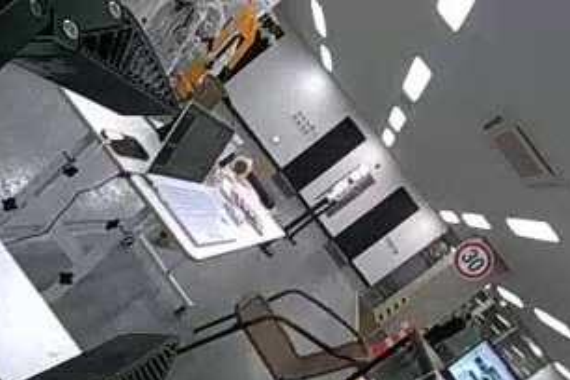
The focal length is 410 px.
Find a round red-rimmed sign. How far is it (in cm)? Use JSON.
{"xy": [474, 259], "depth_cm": 466.3}
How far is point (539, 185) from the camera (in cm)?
408.7
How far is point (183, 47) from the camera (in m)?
4.917
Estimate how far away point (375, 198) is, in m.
9.211
